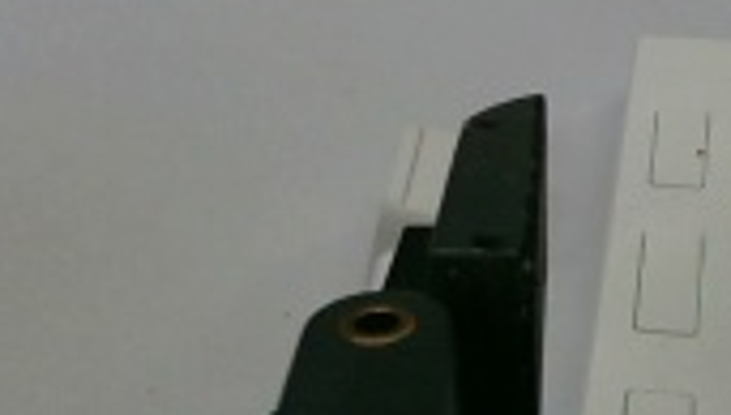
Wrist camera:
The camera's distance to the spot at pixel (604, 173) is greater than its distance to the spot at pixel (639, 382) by 2.9 inches.
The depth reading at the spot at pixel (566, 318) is 9.2 inches.
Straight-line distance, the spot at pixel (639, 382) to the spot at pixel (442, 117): 4.9 inches.
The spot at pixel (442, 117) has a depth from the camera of 11.5 inches.
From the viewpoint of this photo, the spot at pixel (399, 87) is 12.0 inches away.
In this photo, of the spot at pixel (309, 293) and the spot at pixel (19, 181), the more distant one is the spot at pixel (19, 181).
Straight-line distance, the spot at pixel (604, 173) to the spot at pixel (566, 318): 2.0 inches.
